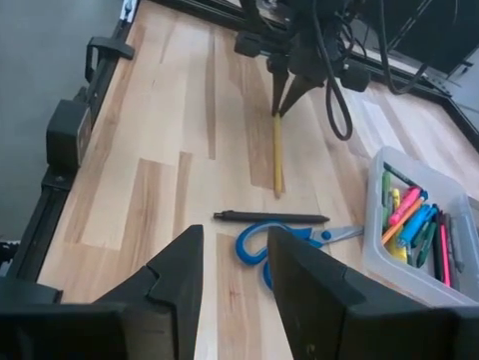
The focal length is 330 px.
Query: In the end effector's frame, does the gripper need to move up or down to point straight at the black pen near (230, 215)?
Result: For pointing at the black pen near (230, 215), the required vertical shift in gripper coordinates is down.
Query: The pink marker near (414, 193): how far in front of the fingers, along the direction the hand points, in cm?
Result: 32.1 cm.
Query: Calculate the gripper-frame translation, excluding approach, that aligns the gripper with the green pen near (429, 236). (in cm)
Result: Roughly 27.1 cm to the right and 15.0 cm down.
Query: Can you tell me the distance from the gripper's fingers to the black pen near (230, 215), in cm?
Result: 22.4 cm away.
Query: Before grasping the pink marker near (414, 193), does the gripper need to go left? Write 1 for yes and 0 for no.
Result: 0
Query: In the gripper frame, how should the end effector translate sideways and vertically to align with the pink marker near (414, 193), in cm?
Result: To center the pink marker near (414, 193) on the tool axis, the gripper moves 28.2 cm to the right and 11.8 cm down.
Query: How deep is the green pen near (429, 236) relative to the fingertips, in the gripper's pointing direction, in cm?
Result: Looks like 25.9 cm.
